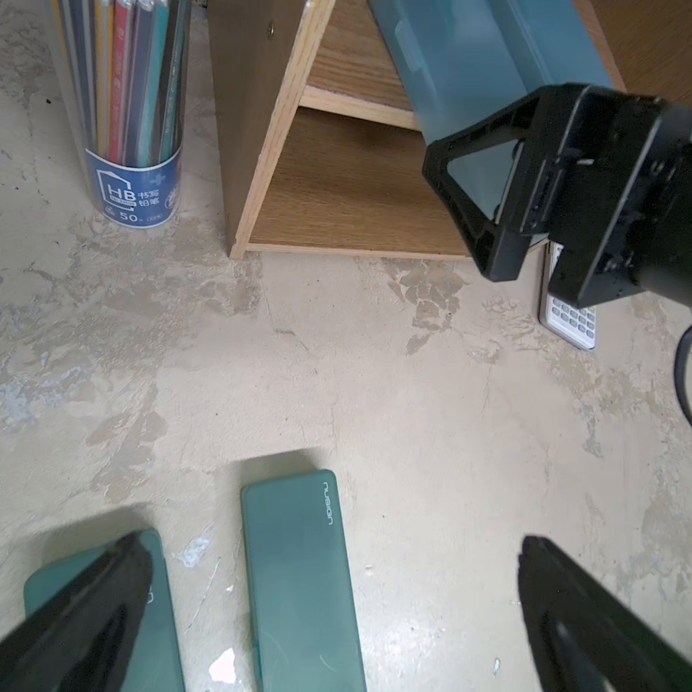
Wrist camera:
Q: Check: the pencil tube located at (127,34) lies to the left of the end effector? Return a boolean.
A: true
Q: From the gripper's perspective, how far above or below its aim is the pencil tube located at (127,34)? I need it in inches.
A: up by 4.8 inches
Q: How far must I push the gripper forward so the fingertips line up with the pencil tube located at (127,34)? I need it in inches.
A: roughly 5.9 inches
